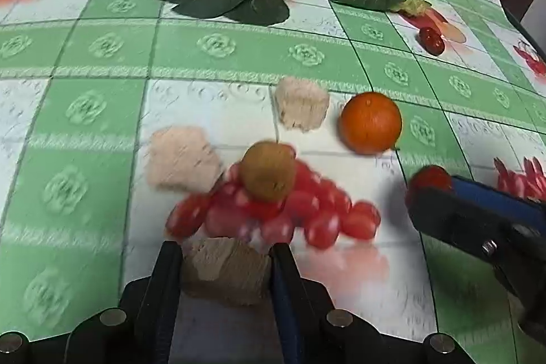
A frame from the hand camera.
1. width of the kiwi at x=267, y=165?
1. 4 inches
2. 9 inches
3. 2 inches
4. 1 inch
4
2. What is the depth value of the kiwi at x=267, y=165?
1. 3 inches
2. 5 inches
2
